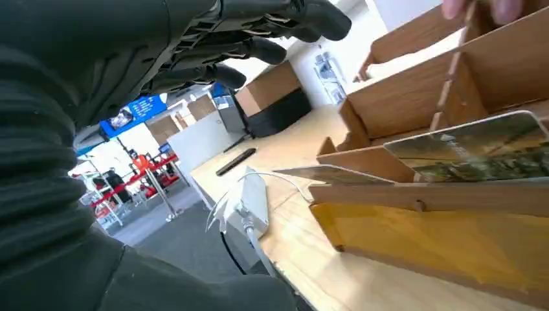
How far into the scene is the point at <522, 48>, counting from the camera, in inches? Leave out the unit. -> 7.1
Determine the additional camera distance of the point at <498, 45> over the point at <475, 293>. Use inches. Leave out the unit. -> 1.1
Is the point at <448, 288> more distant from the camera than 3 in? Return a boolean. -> True
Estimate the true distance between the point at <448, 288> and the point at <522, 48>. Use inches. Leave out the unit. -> 6.4
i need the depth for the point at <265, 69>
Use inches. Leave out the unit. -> 39.7
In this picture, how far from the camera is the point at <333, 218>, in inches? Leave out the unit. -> 9.1
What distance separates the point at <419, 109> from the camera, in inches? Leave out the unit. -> 10.0
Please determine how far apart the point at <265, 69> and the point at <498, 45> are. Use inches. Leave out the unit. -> 34.6
